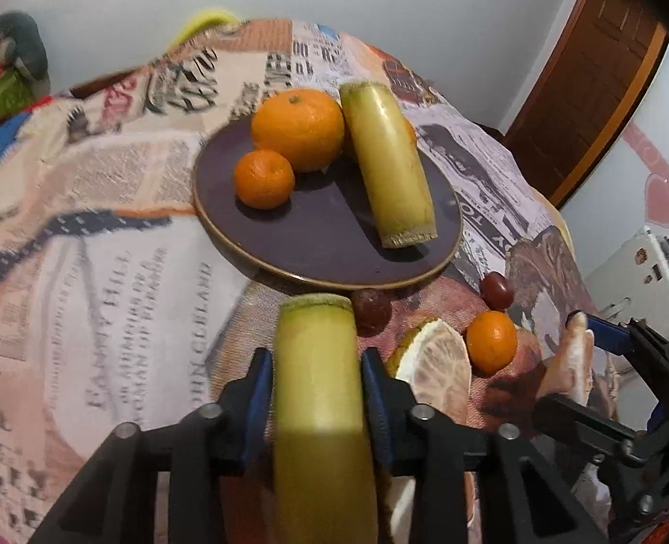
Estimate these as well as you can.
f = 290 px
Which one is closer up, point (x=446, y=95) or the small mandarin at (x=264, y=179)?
the small mandarin at (x=264, y=179)
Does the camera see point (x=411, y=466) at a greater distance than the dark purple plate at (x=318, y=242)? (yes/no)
no
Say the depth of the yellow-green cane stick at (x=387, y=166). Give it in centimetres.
around 15.7 cm
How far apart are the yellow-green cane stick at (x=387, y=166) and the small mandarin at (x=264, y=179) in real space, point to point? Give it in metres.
around 0.070 m
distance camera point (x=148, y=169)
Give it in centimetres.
around 17.3 cm
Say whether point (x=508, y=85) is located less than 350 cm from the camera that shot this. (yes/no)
yes
